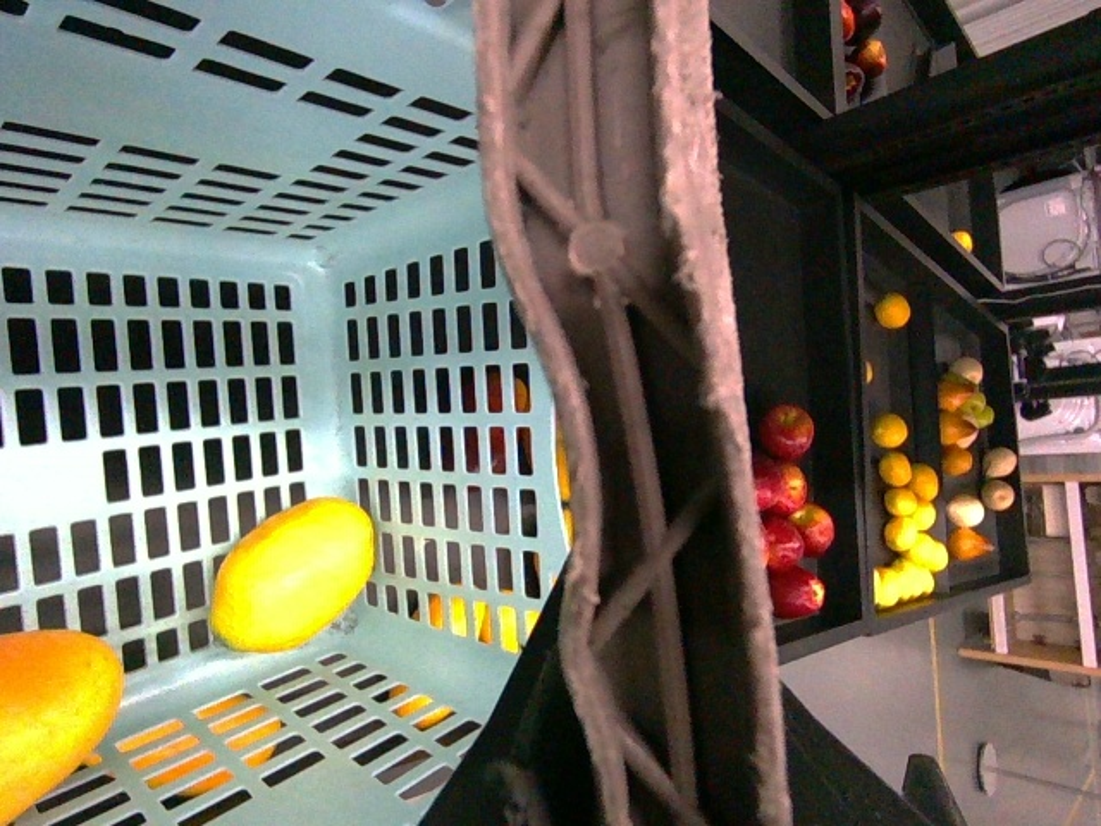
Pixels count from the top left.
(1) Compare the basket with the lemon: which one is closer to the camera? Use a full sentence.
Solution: Between the basket and the lemon, the one more in the foreground is the basket.
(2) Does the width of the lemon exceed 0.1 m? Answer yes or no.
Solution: no
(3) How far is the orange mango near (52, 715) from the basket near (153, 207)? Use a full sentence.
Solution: The distance separating the orange mango and the basket is roughly 0.187 m.
